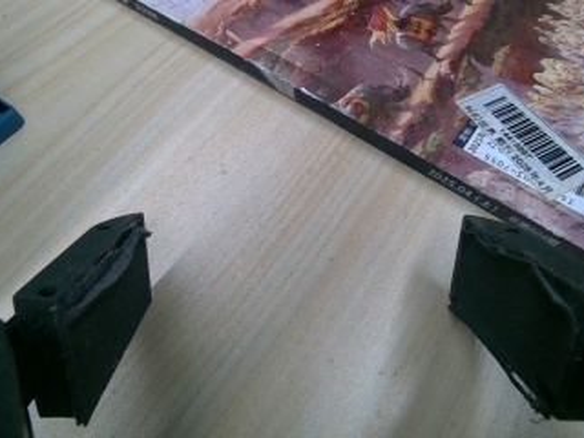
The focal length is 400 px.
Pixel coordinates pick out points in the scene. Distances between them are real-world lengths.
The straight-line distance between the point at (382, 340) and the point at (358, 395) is 1.4 centimeters.
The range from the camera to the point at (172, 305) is 9.9 centimeters.
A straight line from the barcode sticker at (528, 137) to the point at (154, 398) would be 12.6 centimeters long.
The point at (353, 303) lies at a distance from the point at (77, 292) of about 6.5 centimeters.
